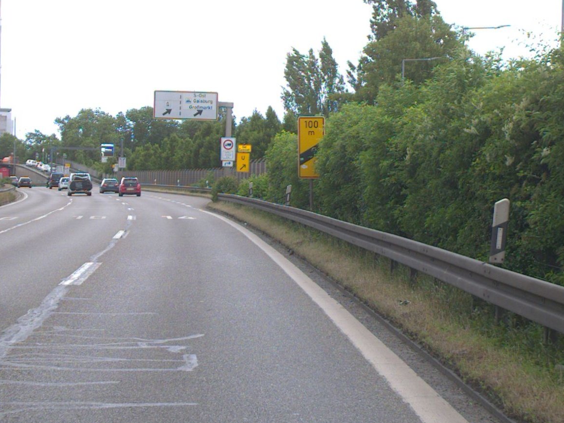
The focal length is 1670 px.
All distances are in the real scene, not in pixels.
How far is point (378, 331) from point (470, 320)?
165cm

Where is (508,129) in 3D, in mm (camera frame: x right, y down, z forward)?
(2340, -839, 17246)

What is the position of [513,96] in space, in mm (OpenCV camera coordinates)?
(2470, -1224, 17878)

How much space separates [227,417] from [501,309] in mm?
4619

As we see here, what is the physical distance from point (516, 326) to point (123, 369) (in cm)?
325

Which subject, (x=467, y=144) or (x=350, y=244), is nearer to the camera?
(x=467, y=144)

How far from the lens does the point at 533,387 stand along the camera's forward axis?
10.8 metres

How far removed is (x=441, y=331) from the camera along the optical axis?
592 inches

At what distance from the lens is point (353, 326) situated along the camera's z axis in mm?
17472

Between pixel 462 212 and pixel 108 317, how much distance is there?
452 cm

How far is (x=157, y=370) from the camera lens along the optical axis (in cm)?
1329

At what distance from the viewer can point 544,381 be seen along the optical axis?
11061 mm

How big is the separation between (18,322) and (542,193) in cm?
557

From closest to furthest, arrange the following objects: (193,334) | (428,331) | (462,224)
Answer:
(428,331)
(193,334)
(462,224)

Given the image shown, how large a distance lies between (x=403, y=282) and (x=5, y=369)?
9000 millimetres

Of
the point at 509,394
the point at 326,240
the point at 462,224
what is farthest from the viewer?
the point at 326,240

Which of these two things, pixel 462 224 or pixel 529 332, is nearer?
pixel 529 332

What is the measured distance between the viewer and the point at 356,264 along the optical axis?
2590 centimetres

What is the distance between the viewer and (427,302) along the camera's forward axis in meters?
17.5

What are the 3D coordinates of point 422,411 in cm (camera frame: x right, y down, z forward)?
(92, 130, 1100)

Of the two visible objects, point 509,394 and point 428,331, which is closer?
point 509,394

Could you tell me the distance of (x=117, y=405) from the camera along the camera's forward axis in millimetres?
11082

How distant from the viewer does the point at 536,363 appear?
1208 centimetres
